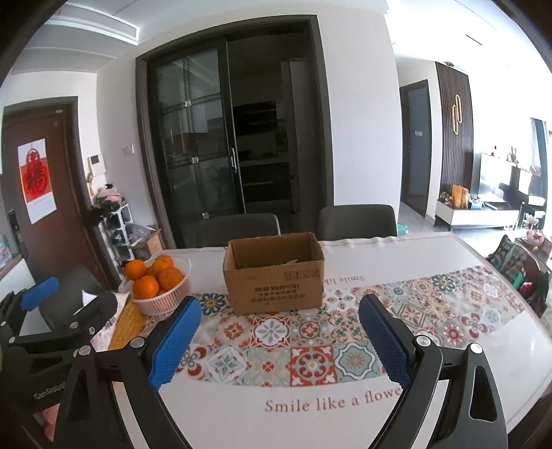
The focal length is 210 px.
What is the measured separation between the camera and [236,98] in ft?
9.75

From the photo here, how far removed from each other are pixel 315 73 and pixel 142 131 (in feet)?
4.91

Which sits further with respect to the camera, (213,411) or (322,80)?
(322,80)

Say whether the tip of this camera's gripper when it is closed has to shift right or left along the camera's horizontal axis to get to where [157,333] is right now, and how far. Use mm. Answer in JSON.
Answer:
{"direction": "left", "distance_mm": 56}

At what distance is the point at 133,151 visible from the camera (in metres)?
1.46

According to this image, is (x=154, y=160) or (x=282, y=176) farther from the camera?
(x=282, y=176)

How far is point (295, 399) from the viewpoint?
31.6 centimetres

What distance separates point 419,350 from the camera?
0.07 m

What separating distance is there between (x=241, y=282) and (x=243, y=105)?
11.441 feet

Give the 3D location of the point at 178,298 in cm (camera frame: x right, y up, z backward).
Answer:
(-29.8, -18.0, -56.0)

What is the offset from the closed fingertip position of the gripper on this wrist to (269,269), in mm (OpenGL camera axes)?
(-22, -34, -339)

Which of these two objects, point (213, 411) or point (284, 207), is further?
point (284, 207)

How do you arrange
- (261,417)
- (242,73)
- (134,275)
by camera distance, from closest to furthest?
(261,417) < (134,275) < (242,73)

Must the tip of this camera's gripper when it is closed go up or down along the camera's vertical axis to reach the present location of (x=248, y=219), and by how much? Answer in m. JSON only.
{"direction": "up", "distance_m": 0.114}

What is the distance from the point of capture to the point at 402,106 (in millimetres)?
2780

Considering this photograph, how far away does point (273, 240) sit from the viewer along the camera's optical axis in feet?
1.97

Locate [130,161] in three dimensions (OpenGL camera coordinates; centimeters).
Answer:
(-135.6, 70.0, -150.2)

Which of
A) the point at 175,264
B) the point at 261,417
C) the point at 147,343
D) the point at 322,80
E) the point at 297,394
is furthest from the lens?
the point at 322,80

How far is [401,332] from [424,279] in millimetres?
645

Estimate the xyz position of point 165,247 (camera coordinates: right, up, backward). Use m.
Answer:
(-1.110, -0.090, -1.874)

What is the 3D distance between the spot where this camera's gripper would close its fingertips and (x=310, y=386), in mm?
332

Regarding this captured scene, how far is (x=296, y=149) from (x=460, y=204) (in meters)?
2.21

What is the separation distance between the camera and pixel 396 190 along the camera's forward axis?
155.6cm

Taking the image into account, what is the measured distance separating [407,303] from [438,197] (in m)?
2.65

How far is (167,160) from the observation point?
161.6 centimetres

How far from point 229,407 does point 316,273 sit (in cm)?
35.0

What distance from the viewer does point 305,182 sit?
1801 mm
